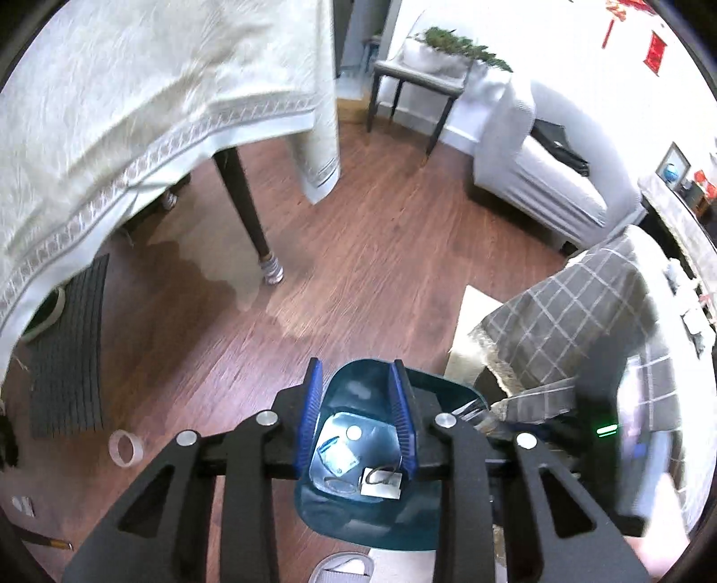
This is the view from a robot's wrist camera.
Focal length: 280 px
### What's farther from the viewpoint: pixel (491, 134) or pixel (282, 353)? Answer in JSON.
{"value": "pixel (491, 134)"}

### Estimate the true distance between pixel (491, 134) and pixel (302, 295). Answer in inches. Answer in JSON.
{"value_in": 38.1}

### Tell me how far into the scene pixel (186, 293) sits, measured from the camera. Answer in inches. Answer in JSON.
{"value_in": 24.5}

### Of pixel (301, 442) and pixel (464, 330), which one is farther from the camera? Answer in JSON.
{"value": "pixel (464, 330)"}

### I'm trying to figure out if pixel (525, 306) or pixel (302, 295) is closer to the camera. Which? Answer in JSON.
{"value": "pixel (525, 306)"}

